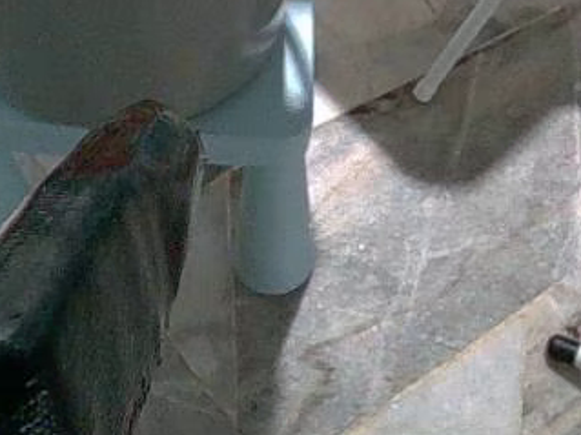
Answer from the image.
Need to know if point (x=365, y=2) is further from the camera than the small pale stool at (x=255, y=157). Yes
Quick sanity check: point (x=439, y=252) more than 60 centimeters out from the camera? Yes
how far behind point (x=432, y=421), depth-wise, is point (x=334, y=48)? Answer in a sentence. Point (x=334, y=48) sits 17 centimeters further back.
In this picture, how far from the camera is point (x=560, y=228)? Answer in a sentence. I'd say 87 centimeters.
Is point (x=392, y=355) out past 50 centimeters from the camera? Yes
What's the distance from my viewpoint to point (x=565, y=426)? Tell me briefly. Depth: 78 centimeters.
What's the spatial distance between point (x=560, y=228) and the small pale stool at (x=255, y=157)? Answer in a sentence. The distance is about 46 centimeters.
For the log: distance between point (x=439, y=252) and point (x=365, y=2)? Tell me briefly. Somewhere around 36 centimeters.
